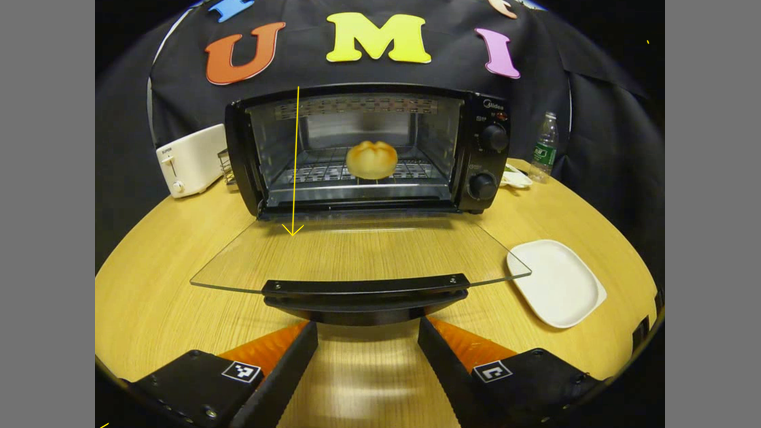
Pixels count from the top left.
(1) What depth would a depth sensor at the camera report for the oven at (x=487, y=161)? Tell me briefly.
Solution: Looks like 22.6 centimetres.
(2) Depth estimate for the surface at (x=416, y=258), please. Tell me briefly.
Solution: 21.8 centimetres or so.
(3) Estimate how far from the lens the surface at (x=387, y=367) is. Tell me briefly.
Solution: Roughly 11.8 centimetres from the viewpoint.
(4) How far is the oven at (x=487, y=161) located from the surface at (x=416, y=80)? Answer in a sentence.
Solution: The distance is about 48.8 centimetres.
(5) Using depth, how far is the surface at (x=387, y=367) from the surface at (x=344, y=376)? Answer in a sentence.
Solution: I get 3.2 centimetres.
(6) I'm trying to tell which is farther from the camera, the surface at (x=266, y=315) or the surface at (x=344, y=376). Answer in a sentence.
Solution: The surface at (x=266, y=315) sits farther back.
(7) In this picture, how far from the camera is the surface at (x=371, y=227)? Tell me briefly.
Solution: About 26.4 centimetres.
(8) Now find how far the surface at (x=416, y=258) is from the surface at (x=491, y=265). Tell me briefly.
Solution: Around 8.3 centimetres.
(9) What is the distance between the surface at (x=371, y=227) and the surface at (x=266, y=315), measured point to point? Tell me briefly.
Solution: 16.4 centimetres or so.
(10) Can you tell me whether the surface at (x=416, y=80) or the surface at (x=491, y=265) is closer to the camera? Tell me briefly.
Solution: The surface at (x=491, y=265), I think.
